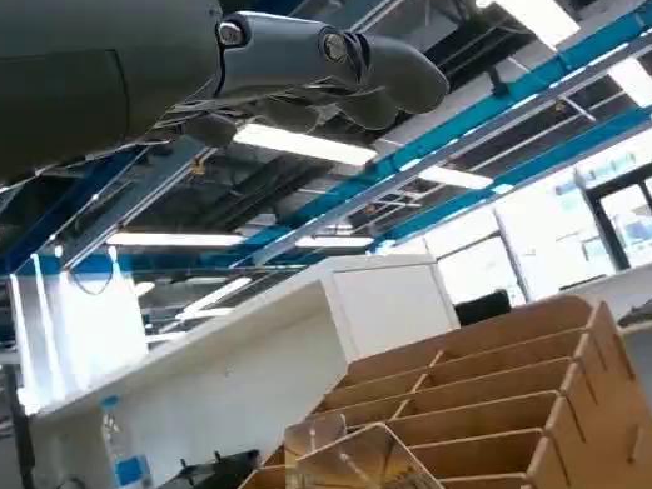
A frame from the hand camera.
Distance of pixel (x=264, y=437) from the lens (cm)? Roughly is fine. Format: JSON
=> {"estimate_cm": 85}
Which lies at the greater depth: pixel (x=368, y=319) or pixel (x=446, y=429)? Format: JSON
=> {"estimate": "pixel (x=368, y=319)"}
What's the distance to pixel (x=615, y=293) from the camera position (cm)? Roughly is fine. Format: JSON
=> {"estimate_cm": 269}
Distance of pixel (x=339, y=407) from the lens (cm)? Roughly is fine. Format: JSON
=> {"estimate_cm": 37}
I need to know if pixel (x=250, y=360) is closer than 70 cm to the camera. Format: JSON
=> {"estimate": false}
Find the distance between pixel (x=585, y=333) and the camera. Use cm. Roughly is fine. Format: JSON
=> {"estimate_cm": 25}
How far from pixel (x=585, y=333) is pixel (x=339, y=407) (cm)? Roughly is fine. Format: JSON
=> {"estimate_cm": 17}
